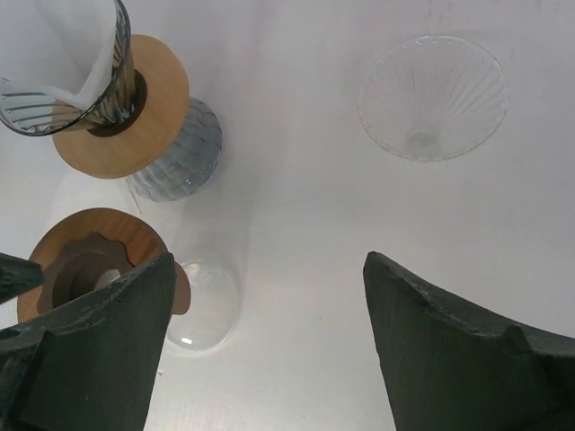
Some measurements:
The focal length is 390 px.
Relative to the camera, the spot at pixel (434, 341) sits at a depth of 0.09 meters.
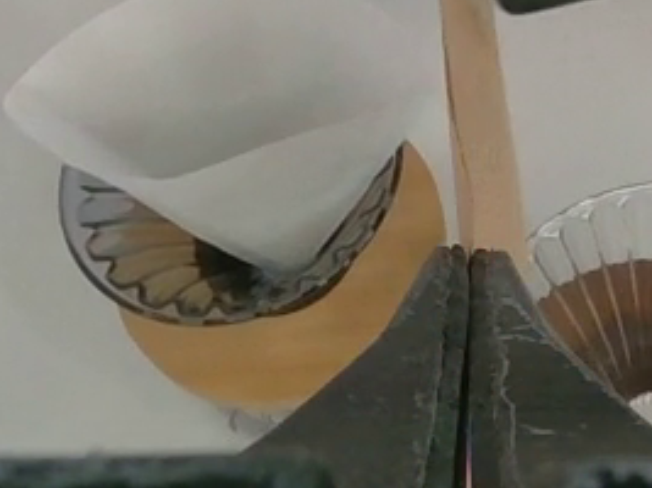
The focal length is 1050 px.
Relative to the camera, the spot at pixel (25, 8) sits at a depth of 0.61 meters.
